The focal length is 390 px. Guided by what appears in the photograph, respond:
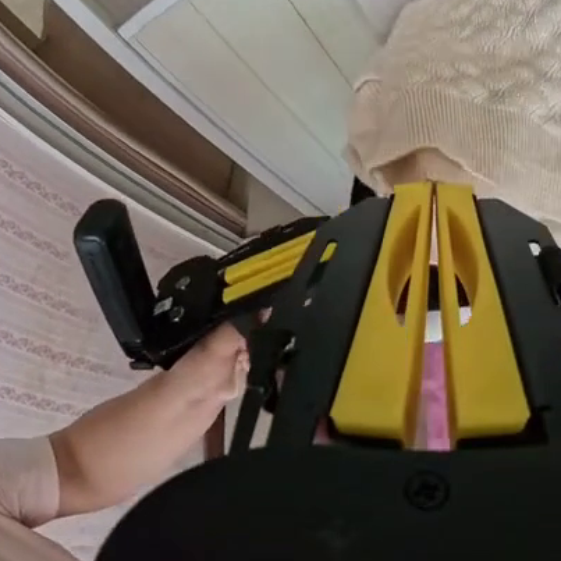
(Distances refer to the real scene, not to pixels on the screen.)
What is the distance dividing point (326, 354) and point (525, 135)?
182 mm

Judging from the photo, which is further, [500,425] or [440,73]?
[440,73]

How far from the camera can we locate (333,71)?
581mm

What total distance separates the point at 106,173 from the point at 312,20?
75.2 centimetres

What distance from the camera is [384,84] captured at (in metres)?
0.25

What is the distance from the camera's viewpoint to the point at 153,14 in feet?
1.76

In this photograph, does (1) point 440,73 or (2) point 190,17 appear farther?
(2) point 190,17

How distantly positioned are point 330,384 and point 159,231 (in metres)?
1.19

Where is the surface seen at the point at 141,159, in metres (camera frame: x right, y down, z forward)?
(-0.418, -0.319, 1.103)

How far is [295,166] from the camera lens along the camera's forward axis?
84.0 centimetres

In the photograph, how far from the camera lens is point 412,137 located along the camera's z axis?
0.709 ft

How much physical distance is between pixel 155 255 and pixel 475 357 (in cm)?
120.8

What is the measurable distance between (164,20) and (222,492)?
67.3cm

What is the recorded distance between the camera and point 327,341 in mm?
77

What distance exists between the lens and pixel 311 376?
0.07 metres

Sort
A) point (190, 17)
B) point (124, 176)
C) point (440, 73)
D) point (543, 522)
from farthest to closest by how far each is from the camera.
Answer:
point (124, 176)
point (190, 17)
point (440, 73)
point (543, 522)

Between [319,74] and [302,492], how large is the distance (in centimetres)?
65.3

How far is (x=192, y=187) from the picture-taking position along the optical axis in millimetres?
1225

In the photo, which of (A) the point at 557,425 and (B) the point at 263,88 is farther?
(B) the point at 263,88

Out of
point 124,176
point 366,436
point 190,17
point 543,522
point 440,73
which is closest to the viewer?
point 543,522

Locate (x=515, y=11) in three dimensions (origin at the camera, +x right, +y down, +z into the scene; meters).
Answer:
(0.148, -0.180, 0.183)

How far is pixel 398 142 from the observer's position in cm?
22.5

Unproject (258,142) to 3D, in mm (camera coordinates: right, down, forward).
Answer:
(-56, -275, 784)
